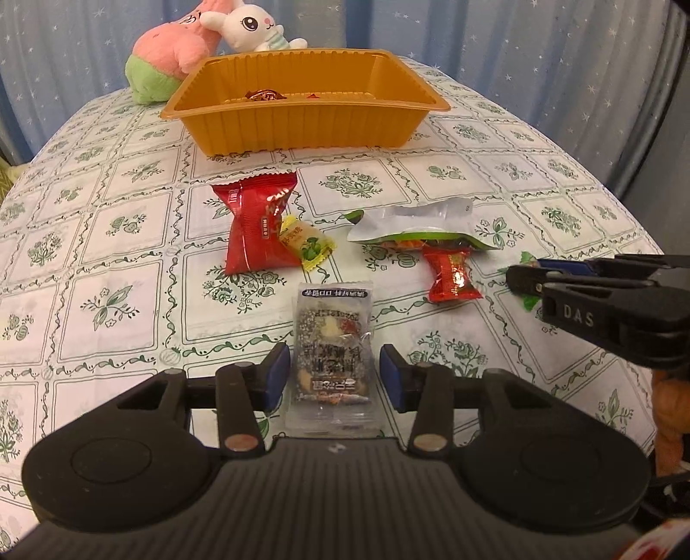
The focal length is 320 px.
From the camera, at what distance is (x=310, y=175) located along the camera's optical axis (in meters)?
0.277

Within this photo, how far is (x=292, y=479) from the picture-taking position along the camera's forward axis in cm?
5.0

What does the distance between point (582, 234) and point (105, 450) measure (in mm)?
365

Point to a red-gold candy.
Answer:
(263, 95)

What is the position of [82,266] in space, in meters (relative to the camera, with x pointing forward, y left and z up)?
(0.198, 0.203, 0.005)

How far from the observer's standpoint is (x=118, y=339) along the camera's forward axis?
165 mm

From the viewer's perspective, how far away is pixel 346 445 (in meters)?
0.060

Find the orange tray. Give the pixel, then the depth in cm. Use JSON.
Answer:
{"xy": [302, 124], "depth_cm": 27.3}

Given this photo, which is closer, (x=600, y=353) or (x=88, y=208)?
(x=600, y=353)

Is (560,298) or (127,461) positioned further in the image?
(560,298)

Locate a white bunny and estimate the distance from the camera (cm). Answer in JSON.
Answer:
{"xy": [254, 26], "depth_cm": 38.9}

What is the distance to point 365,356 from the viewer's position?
0.145 metres

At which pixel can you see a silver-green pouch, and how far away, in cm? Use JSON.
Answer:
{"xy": [414, 226], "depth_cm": 20.7}

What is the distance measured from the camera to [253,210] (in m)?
0.174

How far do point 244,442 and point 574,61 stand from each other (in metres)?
1.245

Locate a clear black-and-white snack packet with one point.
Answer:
(330, 353)

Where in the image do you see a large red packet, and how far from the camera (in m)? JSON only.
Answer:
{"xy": [255, 229], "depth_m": 0.177}

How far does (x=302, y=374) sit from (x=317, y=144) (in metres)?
0.238

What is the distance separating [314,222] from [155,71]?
375 mm

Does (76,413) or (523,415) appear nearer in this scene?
(523,415)

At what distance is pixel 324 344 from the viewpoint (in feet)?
0.483

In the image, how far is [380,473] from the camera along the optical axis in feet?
0.171

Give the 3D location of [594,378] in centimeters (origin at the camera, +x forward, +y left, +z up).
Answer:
(15.6, -17.5, -7.2)
